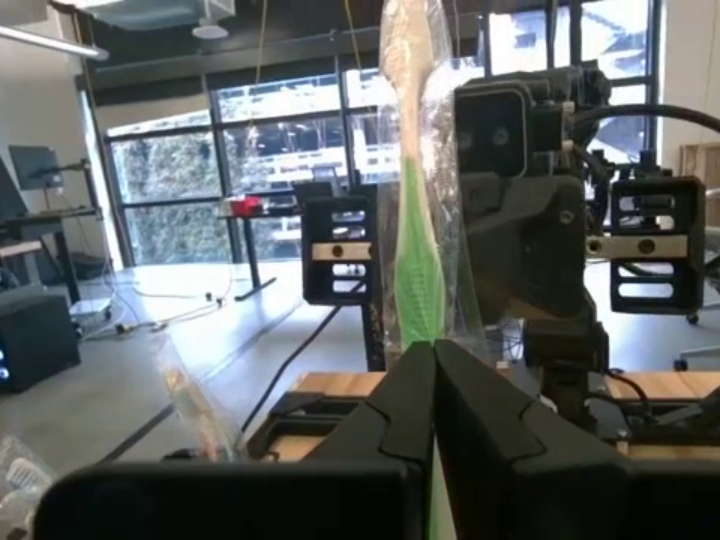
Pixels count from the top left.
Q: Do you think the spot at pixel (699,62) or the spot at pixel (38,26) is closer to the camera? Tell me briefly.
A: Looks like the spot at pixel (699,62).
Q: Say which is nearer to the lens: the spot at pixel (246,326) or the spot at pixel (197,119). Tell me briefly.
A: Closer: the spot at pixel (246,326)
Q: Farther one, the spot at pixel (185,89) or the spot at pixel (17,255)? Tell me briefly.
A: The spot at pixel (185,89), I'd say.
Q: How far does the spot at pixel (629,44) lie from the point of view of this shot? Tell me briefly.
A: 12.0 feet.
